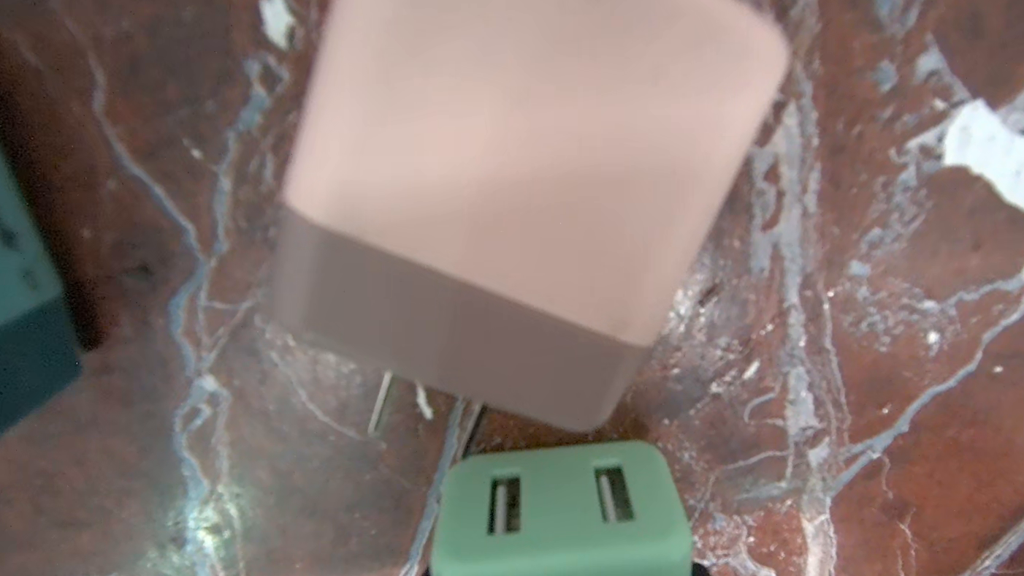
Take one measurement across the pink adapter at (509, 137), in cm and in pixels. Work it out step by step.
True size: about 3.9 cm
Endpoints: (313, 71), (720, 208)
Size in the image = sqrt((720 - 313)^2 + (208 - 71)^2) = 429 px
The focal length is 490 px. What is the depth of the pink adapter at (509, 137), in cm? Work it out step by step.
Distance = focal length * true size / size in the image = 490 * 3.9 / 429 = 4.5 cm
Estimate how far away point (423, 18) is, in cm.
4.0
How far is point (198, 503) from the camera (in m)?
0.090
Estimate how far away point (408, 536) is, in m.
0.099
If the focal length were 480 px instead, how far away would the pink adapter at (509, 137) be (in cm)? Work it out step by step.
Distance = focal length * true size / size in the image = 480 * 3.9 / 429 = 4.4 cm
